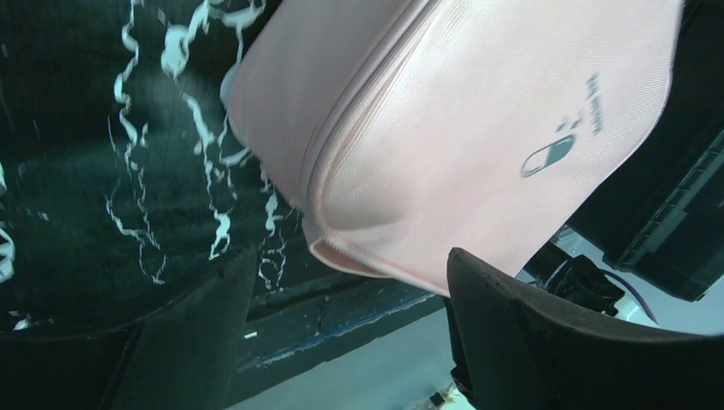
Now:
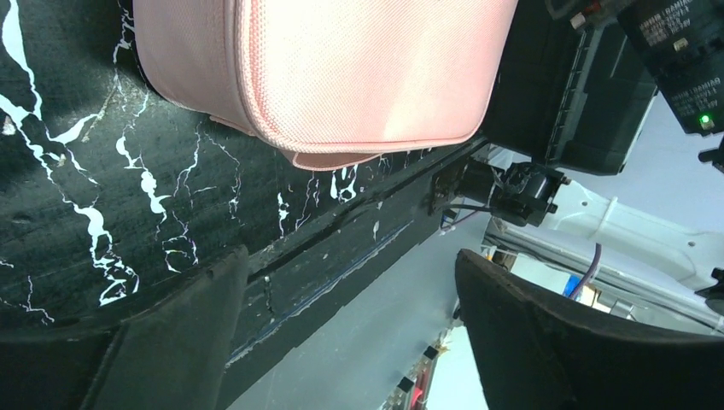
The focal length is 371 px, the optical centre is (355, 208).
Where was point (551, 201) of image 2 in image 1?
[612, 304]
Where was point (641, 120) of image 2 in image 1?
out of view
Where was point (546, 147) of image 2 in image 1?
[624, 250]
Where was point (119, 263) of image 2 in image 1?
hidden
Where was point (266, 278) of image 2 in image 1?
[326, 298]
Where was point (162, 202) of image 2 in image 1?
[276, 221]
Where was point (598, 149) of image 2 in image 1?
[679, 269]
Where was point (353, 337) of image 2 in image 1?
[375, 366]
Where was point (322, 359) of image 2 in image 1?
[343, 377]
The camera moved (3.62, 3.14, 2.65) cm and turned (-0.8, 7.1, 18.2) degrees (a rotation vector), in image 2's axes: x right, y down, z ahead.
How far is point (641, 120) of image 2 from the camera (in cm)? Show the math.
In image 1: out of view, so can't triangulate
Depth by eye ≈ 50.8 cm
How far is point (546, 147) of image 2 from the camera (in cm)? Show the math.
In image 1: (624, 250)
Lens distortion: small
Corrected for the turn = (624, 250) rotated by (0.8, -7.1, -18.2) degrees = (559, 169)
Parallax in y = 169 − 147 = 22 px
Pixels from centre = 169 − 208 = -39 px
Depth = (focal length × move down − pixels from centre × move ahead) ÷ parallax = (371 × 3.14 − (-39) × 2.65) ÷ 22 = (1164.94 − (-103.35)) ÷ 22 = 1268.29 ÷ 22 = 57.6 cm
